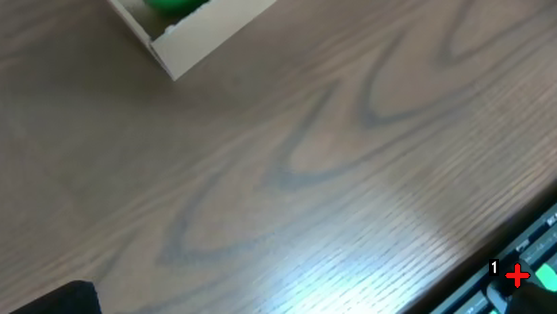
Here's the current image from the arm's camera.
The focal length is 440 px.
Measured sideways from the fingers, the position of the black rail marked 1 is 18.3 centimetres to the right.
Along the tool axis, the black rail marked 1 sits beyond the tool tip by 21.3 centimetres.
